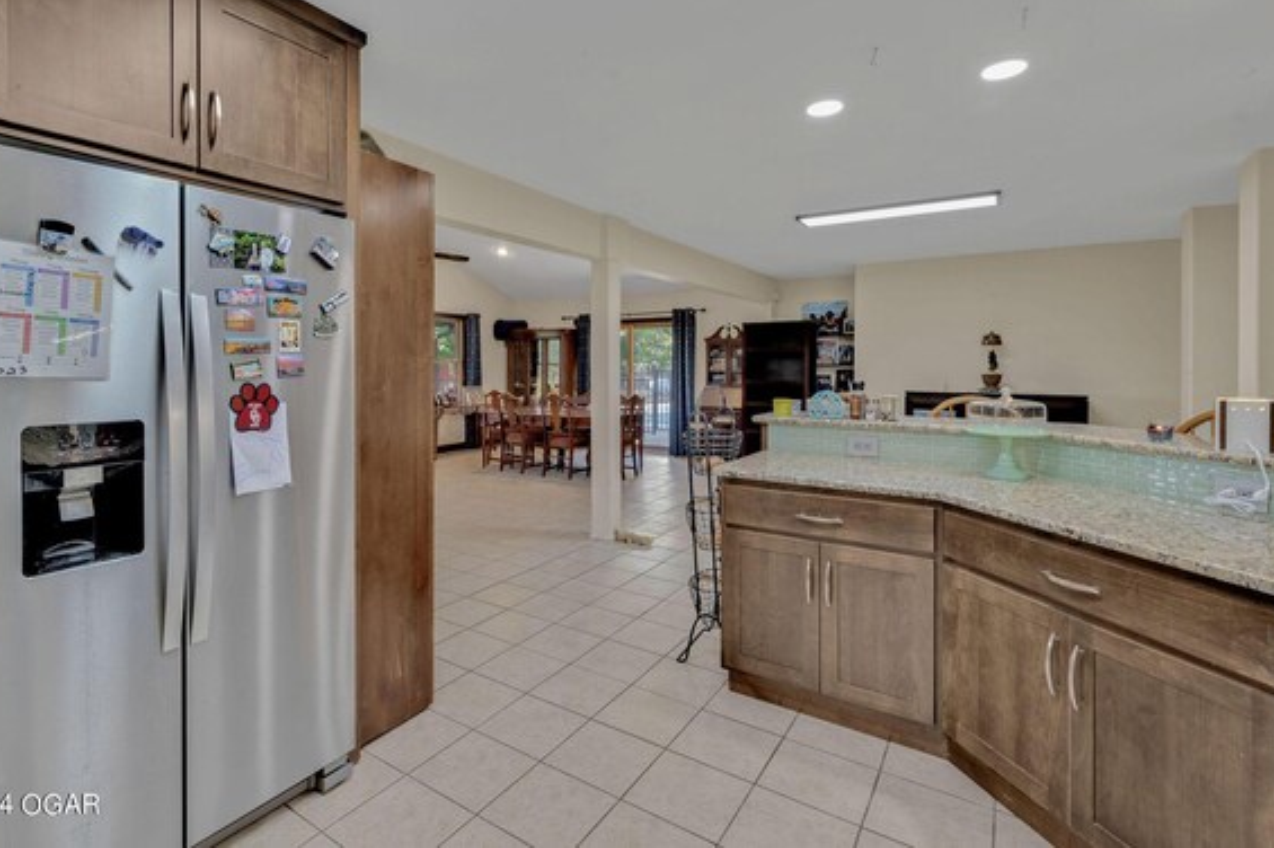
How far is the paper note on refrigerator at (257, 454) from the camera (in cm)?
162.4
